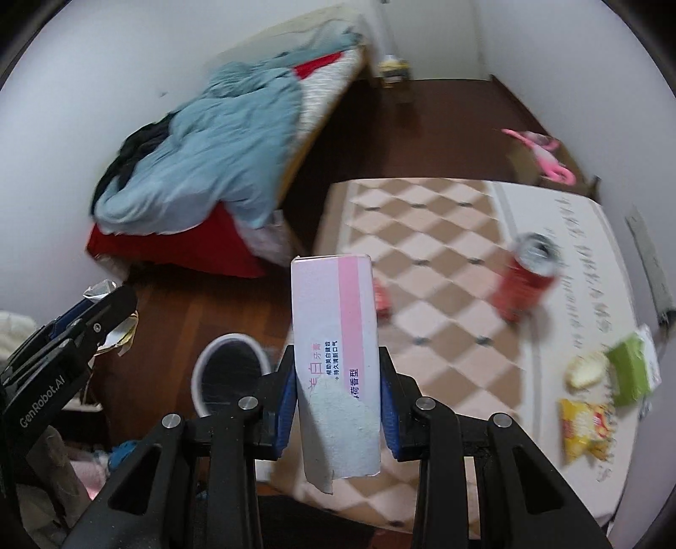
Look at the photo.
- What's the camera depth reading for pixel <475, 130> (cm)? Number only.
= 118.1
- Length of the straight line joining pixel <475, 130> and pixel <453, 460> (cm)? Number only.
= 168.5
- Tell me the distance from the viewpoint to pixel <494, 126>. I need it in cm. Number only.
= 116.5
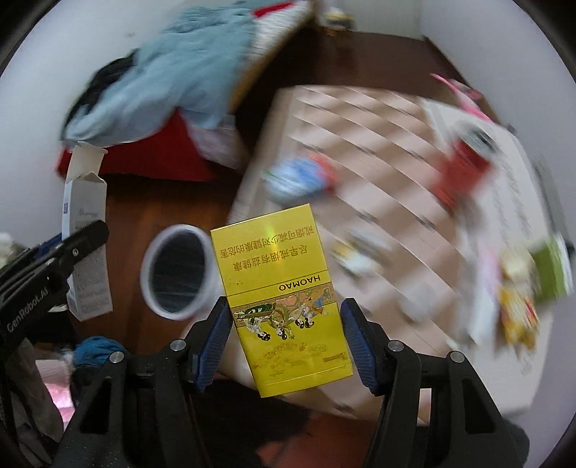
- What's the camera depth reading for pixel <473, 181> (cm)? Number only.
= 20.6
- Length of the straight line joining pixel <473, 181> and pixel <271, 322> (cm)? Number only.
= 29.7
- Tell me the distance from the viewpoint to pixel <338, 208>. I need it in cm. Number only.
= 26.4
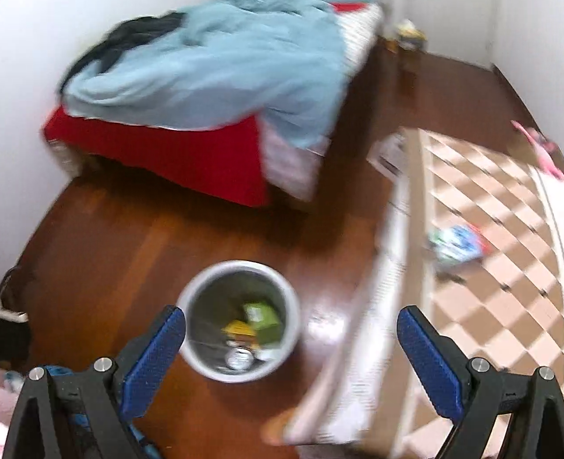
- What's the camera depth reading for pixel <219, 294> (cm)? Number only.
= 59.6
- Length of the straight line joining pixel <454, 56> and pixel <366, 388> (cm)? Number only.
= 275.1
- Tell me the distance from the viewpoint to pixel <293, 446>. I need it in cm. Number only.
= 52.7
